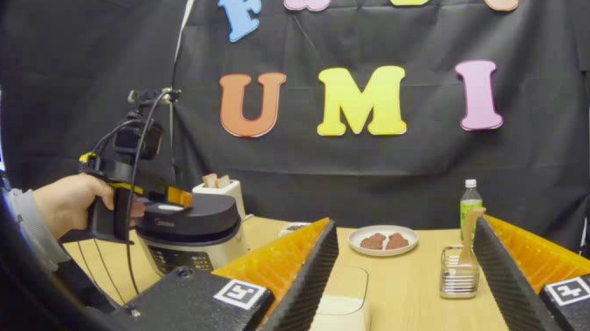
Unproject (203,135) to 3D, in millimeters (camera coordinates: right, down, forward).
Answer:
(-433, -133, 1260)

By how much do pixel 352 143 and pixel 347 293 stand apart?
27.61 inches

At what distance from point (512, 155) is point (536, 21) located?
65.7 centimetres

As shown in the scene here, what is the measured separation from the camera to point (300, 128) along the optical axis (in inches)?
45.08

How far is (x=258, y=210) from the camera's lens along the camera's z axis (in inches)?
48.26

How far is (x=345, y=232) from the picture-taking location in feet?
3.04

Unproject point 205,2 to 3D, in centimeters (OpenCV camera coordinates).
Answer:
(-58.4, -92.2, 124.6)

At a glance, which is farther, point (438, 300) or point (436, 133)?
point (436, 133)

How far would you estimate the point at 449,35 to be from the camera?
85.9 cm

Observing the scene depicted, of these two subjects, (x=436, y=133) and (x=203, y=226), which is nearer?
(x=203, y=226)

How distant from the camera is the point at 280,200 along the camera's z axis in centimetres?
119.6

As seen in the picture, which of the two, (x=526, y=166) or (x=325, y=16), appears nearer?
(x=526, y=166)

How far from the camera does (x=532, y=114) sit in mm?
740

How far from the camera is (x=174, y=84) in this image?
4.241ft

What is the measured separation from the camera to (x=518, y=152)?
789mm

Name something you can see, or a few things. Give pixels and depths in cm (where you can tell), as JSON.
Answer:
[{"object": "closed cooker", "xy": [190, 233], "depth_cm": 46.1}, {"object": "wooden spoon", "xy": [469, 225]}, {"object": "wire chopstick holder", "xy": [459, 280]}]

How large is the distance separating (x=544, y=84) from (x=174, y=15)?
1776 millimetres

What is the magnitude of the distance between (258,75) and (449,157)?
2.904ft
